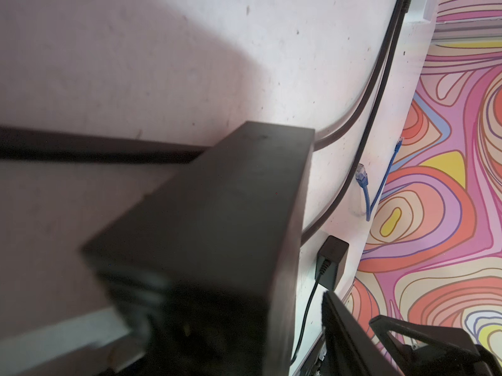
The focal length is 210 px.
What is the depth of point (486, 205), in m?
0.534
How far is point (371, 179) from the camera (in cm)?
39.5
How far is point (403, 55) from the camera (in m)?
0.322
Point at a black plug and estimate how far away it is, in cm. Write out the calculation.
Position in the image: (333, 251)
Opposite edges: (317, 258), (338, 265)
Size in the image = sqrt((338 - 317)^2 + (265 - 258)^2) = 22 px
Physical size: about 2.4 cm
Distance from the camera = focal length * physical size / size in the image = 210 * 2.4 / 22 = 22.9 cm
